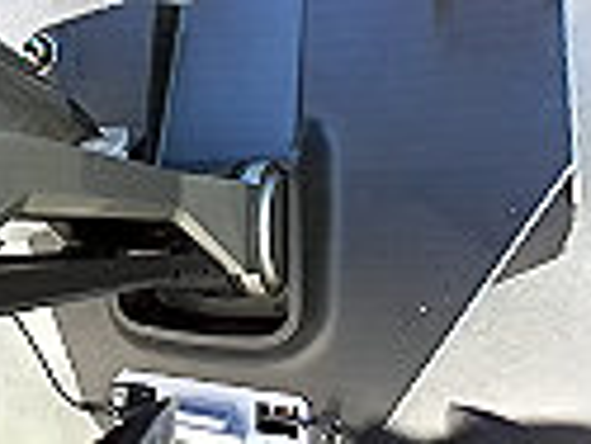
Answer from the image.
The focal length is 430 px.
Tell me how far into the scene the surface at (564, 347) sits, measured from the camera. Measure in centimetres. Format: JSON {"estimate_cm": 60.7}
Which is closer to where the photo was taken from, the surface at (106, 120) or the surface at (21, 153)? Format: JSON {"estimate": "surface at (21, 153)"}
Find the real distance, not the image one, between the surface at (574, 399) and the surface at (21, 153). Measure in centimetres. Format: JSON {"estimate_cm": 70.4}
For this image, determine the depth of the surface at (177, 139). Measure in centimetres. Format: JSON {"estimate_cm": 49.3}
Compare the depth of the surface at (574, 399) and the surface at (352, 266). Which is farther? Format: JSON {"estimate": "surface at (574, 399)"}
